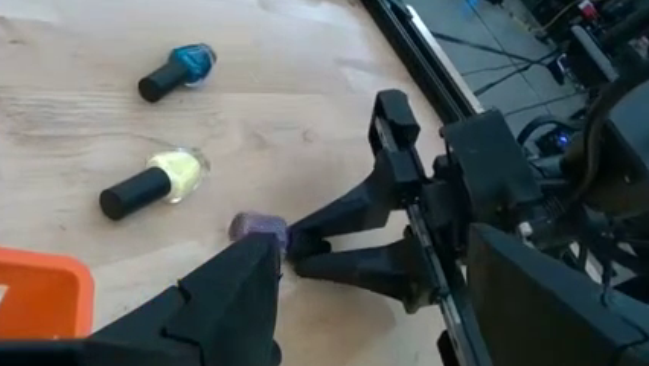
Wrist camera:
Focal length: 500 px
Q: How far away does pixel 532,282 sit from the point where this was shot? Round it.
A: 8 cm
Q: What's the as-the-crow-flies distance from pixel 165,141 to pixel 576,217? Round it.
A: 23 cm
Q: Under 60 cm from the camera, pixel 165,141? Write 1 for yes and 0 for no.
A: 1
